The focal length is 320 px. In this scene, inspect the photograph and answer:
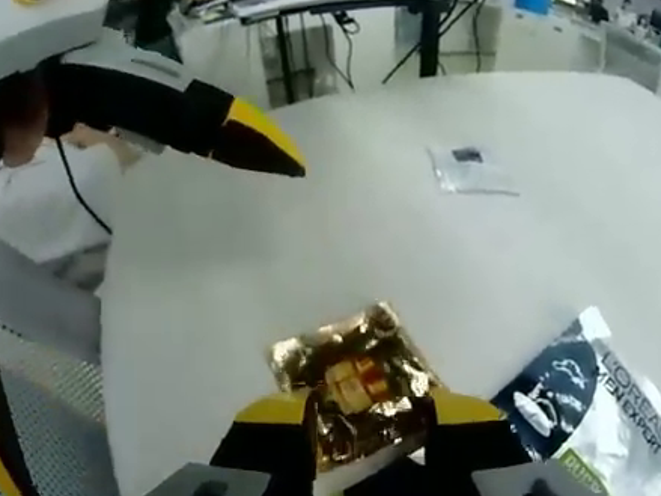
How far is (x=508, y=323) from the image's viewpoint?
13.7 cm

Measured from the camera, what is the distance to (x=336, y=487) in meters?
0.100

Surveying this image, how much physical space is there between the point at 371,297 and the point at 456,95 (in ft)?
0.972

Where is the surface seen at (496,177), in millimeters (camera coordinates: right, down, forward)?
(124, -55, 215)

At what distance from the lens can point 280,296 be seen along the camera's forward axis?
166 mm

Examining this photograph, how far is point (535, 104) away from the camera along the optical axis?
0.313 meters

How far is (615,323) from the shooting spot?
12.2 cm

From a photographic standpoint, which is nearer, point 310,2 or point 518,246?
point 518,246

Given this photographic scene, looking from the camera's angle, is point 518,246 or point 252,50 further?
point 252,50

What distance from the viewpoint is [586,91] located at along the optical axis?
0.373 m

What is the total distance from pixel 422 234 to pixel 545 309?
0.276ft

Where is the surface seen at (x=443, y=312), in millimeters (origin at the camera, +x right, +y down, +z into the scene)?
(55, 32, 147)

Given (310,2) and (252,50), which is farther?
(252,50)

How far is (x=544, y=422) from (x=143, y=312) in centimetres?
21.9

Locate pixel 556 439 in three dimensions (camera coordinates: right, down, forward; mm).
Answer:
(92, 82, 91)

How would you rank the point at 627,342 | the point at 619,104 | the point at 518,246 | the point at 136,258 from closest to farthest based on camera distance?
the point at 627,342, the point at 518,246, the point at 136,258, the point at 619,104

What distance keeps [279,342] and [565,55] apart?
250.3 centimetres

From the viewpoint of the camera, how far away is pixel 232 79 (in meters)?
1.460

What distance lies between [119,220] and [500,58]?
2979 millimetres

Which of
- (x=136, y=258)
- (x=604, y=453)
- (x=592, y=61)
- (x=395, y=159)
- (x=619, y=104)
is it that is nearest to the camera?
(x=604, y=453)

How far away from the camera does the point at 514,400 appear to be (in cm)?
10.9

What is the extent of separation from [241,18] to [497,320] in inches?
13.09

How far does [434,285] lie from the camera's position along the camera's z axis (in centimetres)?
15.8
